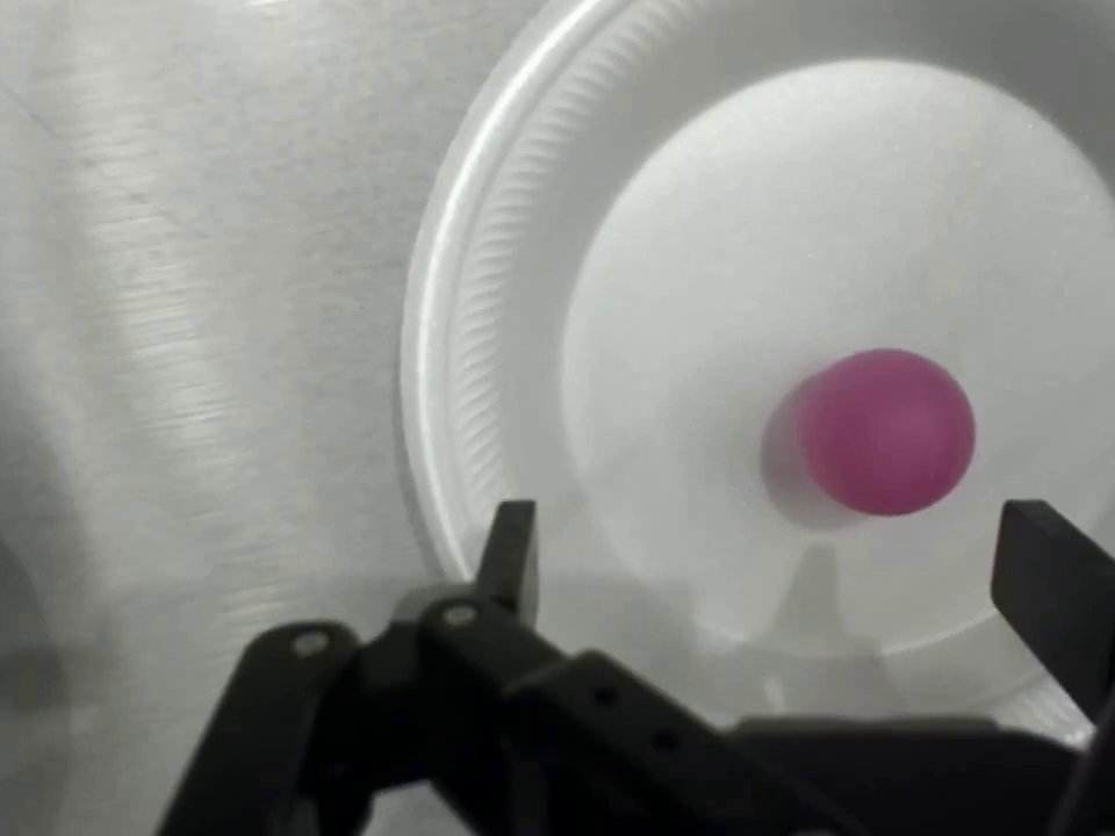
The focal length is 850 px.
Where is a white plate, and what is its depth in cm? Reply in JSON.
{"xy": [734, 222], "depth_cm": 20.5}
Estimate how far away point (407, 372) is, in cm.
18.5
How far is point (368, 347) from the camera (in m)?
0.208
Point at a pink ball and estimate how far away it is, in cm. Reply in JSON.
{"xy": [887, 432], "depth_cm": 18.0}
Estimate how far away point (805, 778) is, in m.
0.087
